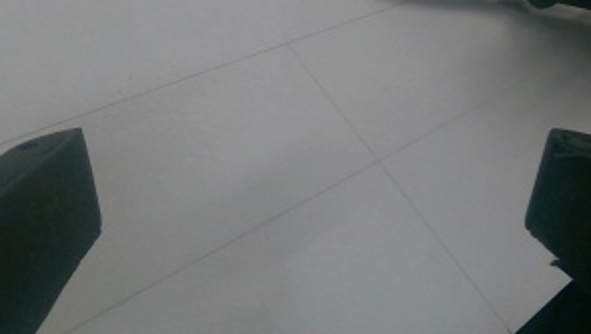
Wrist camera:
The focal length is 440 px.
Compare the depth of the point at (263, 85) and the point at (165, 199). Which is farther?
=> The point at (263, 85).
Does the point at (435, 309) lie farther from the camera than the point at (395, 109)? True or false?
=> False.
Which of the point at (579, 71) and the point at (451, 269) is at the front, depth-wise?
=> The point at (451, 269).
How far away from the viewer does the point at (577, 231) sit?
=> 0.078m.
Let me check the distance from the point at (263, 85) to the point at (451, 269).
=> 0.141m.
What's the as-the-crow-flies distance from the point at (579, 71) to the point at (435, 309)?
=> 0.226m.
